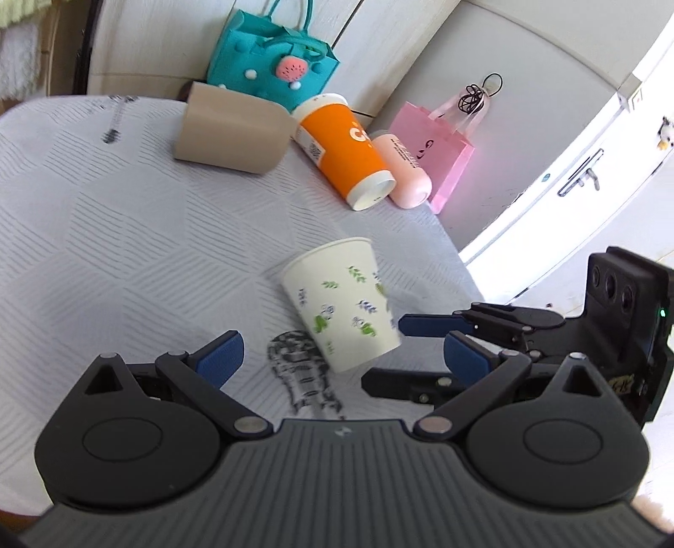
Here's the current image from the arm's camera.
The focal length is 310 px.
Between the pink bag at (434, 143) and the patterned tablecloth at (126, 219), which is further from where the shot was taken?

the pink bag

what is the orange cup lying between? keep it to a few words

a tan cup and a pink cylindrical item

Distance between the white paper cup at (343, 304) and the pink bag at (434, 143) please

33.4 inches

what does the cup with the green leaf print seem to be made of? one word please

paper

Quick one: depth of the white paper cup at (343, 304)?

7.8 inches

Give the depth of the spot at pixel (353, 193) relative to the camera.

13.1 inches

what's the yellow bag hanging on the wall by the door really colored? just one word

pink

